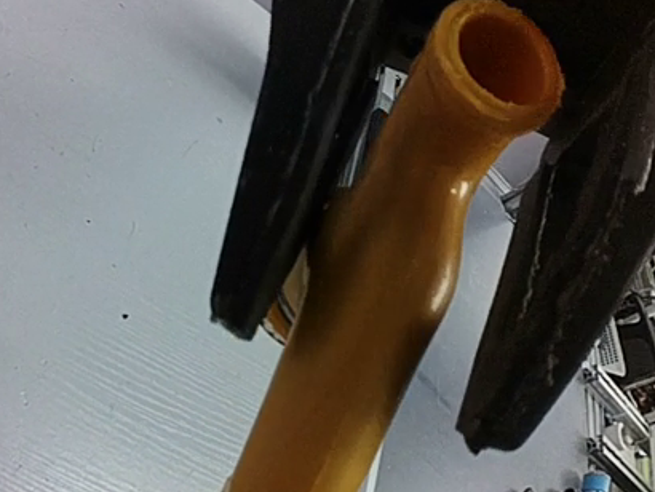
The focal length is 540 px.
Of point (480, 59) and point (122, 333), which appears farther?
point (122, 333)

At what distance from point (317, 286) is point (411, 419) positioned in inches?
16.22

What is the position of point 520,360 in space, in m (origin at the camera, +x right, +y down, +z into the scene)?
(0.024, 0.014, 0.064)

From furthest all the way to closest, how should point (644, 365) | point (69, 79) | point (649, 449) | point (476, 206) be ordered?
point (644, 365)
point (649, 449)
point (476, 206)
point (69, 79)

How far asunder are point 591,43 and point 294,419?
0.242ft

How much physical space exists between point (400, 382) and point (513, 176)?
760 mm

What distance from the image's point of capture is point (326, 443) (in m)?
0.068

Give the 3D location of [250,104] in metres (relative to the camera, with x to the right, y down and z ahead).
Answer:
(-0.072, -0.135, 0.504)

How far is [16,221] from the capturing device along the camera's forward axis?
0.298 m

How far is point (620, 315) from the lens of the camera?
1.528 m

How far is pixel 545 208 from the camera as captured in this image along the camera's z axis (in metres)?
0.070

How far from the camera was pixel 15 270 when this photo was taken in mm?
285

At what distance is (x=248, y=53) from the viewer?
54.1cm

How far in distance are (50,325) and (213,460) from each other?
13.3 centimetres

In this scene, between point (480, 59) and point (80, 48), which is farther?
point (80, 48)

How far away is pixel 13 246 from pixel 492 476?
0.477 metres

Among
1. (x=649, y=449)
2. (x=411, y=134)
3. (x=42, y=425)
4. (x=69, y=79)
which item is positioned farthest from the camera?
(x=649, y=449)

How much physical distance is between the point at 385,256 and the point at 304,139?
0.018 meters

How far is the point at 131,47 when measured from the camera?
1.416ft

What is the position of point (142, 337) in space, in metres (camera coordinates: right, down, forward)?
(-0.116, 0.058, 0.327)

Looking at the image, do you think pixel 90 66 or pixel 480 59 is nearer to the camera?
pixel 480 59

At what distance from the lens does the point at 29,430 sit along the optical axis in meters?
0.252

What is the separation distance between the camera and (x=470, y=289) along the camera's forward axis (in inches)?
24.08
